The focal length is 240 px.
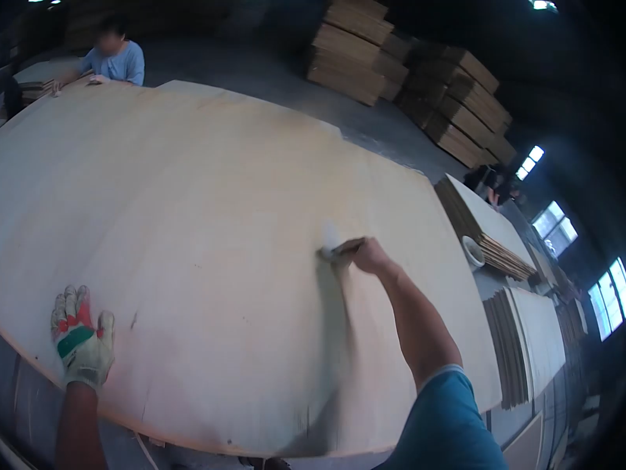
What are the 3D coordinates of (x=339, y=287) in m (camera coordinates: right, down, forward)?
(0.065, 0.128, 0.578)

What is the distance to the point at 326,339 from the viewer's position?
47.0 cm

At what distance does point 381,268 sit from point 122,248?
547 mm

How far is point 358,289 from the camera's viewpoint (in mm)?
589

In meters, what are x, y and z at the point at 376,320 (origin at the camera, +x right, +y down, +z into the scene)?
(0.158, 0.208, 0.545)

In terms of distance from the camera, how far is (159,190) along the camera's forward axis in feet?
1.576

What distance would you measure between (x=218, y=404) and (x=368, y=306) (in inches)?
15.94

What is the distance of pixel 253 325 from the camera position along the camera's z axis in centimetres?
42.4

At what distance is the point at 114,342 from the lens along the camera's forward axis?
276mm

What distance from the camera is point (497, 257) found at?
243.3cm

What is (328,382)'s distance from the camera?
1.345ft

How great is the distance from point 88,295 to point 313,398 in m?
0.463

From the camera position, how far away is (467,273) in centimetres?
89.8

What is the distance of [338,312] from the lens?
52.5cm

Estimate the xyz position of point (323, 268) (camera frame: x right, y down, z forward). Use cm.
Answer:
(2.8, 8.3, 59.9)
